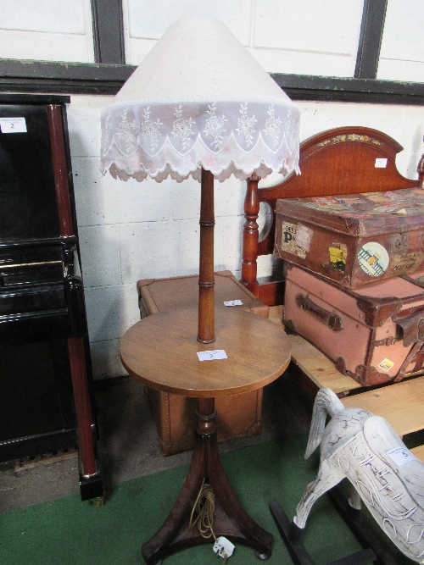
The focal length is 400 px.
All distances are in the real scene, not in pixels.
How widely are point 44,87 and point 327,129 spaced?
1370 millimetres

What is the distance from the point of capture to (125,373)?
2238 mm

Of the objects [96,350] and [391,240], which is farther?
[96,350]

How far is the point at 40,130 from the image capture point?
1.25 m

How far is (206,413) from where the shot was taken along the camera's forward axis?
1222mm

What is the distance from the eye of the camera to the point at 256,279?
7.25 ft

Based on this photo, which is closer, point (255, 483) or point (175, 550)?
point (175, 550)

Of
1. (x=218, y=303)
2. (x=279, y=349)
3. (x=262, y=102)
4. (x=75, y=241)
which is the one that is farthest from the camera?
(x=218, y=303)

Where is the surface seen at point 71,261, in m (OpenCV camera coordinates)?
(-0.45, -0.07, 1.29)

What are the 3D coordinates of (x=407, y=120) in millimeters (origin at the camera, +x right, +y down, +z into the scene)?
(1104, -915, 2254)

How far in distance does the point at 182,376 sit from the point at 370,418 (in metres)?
0.52

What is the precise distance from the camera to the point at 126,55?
5.62 ft

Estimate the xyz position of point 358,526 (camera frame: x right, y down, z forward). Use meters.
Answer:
(0.50, 0.84, 1.37)

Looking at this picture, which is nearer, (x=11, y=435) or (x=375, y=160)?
(x=11, y=435)

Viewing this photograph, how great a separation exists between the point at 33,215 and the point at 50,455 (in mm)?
1052

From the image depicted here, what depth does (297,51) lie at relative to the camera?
193cm

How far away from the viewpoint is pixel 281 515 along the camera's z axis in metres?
1.41

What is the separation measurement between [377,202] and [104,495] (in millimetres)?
1741

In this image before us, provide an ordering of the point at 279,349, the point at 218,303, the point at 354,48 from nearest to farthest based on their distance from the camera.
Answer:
the point at 279,349, the point at 218,303, the point at 354,48

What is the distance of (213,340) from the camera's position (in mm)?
1173

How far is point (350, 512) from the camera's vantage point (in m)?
1.41

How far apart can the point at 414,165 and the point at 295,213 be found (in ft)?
3.59

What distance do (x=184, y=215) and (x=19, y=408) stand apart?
1.13 meters
